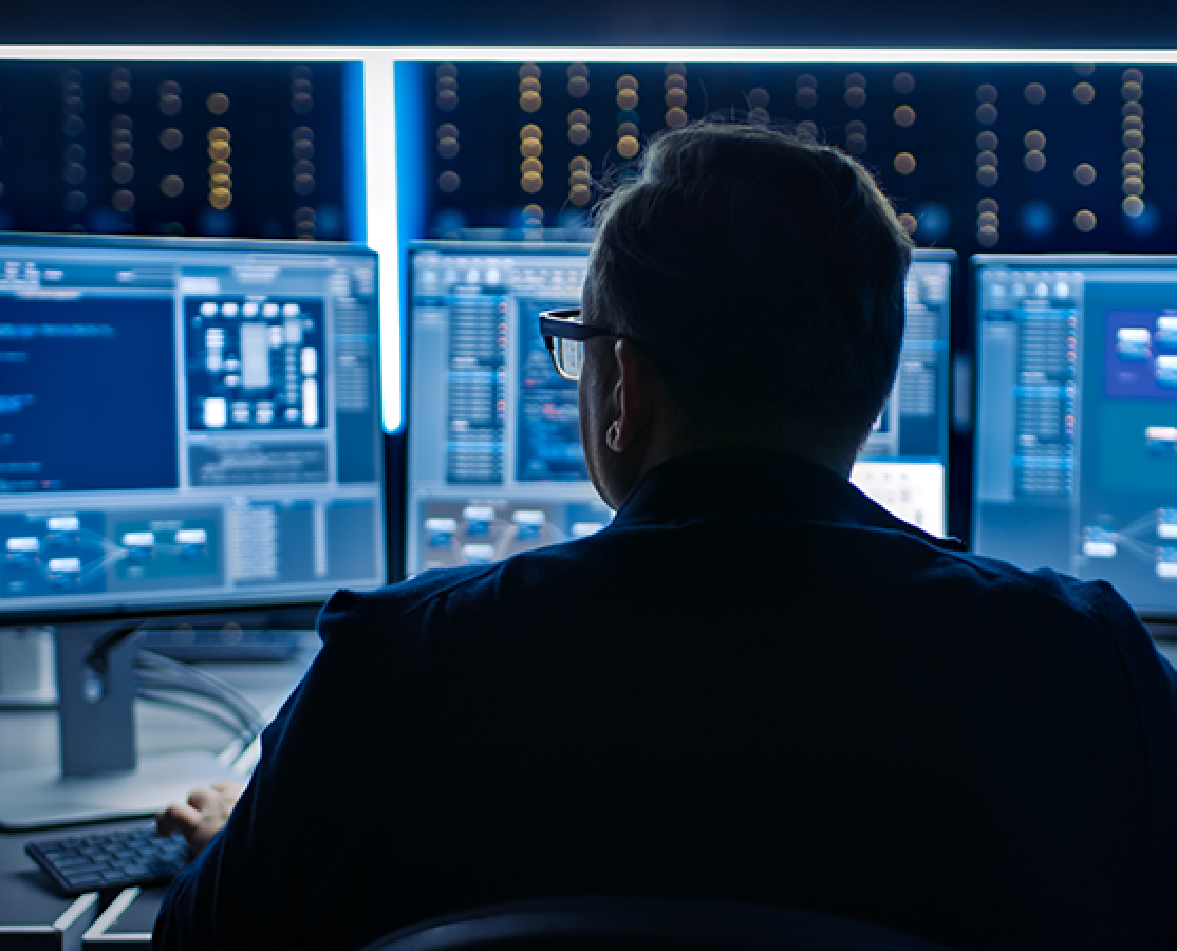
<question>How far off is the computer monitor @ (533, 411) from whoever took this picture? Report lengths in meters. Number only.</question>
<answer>1.58</answer>
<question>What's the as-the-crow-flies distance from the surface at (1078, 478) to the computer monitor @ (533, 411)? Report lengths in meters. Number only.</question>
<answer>0.58</answer>
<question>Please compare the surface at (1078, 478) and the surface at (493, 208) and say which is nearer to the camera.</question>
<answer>surface at (1078, 478)</answer>
